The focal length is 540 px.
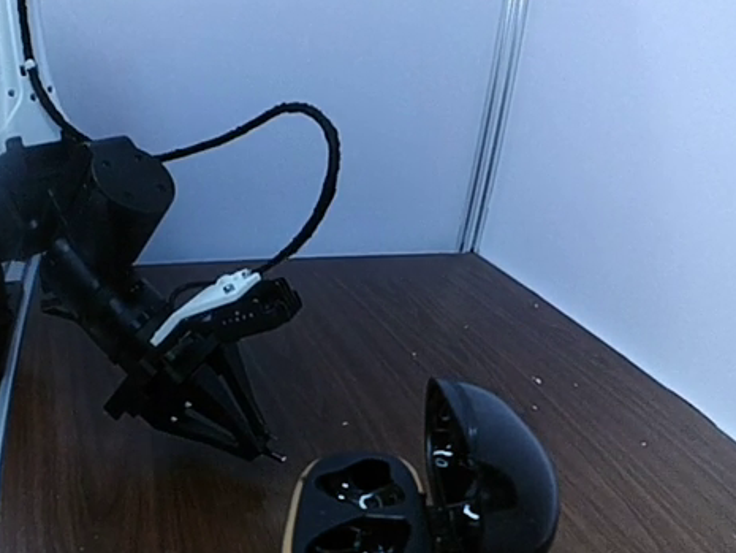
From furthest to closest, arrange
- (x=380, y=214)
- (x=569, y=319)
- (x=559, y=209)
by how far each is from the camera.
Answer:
(x=380, y=214)
(x=559, y=209)
(x=569, y=319)

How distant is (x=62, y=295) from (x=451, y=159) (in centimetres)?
70.9

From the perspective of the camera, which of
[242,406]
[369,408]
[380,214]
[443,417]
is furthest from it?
[380,214]

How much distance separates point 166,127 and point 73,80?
145 millimetres

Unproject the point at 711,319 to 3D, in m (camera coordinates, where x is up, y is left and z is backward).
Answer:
(-0.048, -0.418, -0.560)

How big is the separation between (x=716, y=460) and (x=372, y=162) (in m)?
0.635

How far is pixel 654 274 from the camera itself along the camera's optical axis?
63.8cm

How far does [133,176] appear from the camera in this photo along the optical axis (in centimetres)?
30.4

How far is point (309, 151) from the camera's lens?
0.777 m

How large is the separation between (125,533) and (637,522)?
39.3 centimetres

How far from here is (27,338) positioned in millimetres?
475

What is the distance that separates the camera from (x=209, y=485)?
35.8cm

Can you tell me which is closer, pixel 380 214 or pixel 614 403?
pixel 614 403

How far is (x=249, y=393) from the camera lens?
1.218ft

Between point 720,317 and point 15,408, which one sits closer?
point 15,408

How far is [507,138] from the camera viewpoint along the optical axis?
88.6cm

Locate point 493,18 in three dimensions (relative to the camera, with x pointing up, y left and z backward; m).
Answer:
(0.436, -0.213, -0.822)

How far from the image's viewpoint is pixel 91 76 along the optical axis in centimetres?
59.4

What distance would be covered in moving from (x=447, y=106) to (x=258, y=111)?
1.045 feet

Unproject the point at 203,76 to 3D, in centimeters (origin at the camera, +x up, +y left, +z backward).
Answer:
(26.8, 21.8, -66.3)

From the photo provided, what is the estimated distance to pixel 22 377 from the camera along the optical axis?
0.418m

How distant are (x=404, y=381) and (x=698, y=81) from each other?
0.515 metres

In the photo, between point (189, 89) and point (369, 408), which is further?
point (189, 89)
